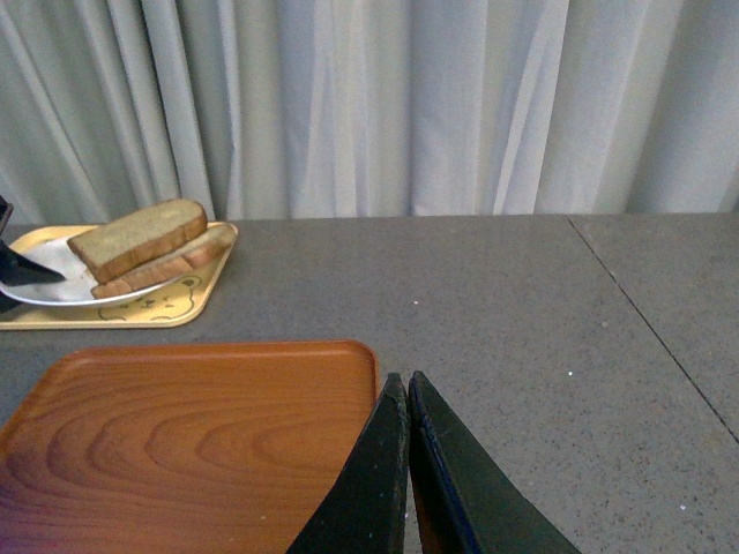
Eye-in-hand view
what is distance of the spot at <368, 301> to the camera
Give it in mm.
Depth: 519 mm.
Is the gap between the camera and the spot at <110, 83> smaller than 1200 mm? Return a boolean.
True
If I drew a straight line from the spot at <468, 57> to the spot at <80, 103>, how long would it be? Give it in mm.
That's roughly 519 mm.
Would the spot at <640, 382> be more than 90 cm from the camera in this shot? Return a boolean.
False
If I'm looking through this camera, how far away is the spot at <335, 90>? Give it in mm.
Looks like 577 mm.
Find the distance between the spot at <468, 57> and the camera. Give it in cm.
54.4 cm from the camera.
